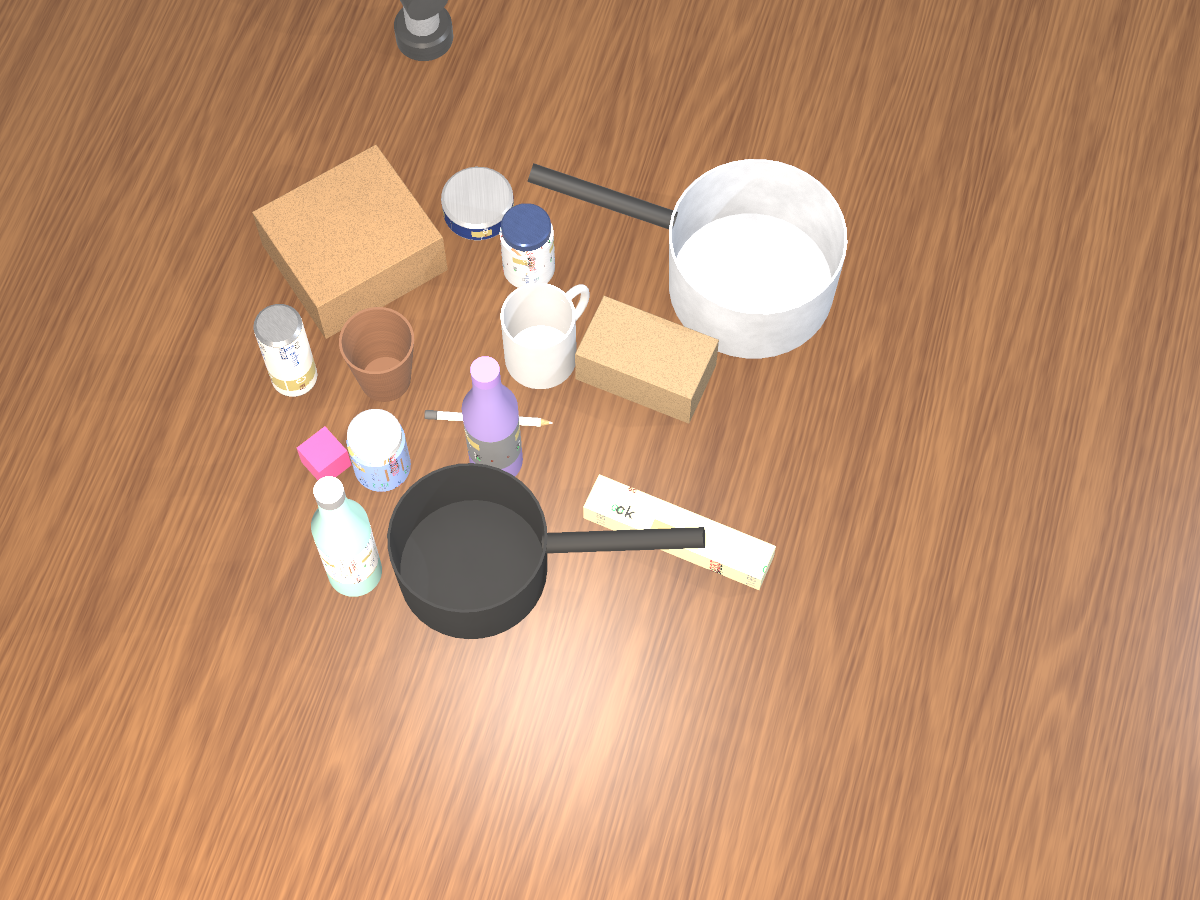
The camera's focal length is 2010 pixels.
range to the box located at (x=657, y=513): 2.21 metres
the bottle located at (x=344, y=540) observed depth: 2.07 metres
the can located at (x=285, y=350) distance from viewpoint: 2.19 metres
nearer to lens (the spot at (x=256, y=73) / the spot at (x=64, y=859)): the spot at (x=64, y=859)
the spot at (x=490, y=508) distance from lens: 2.24 metres
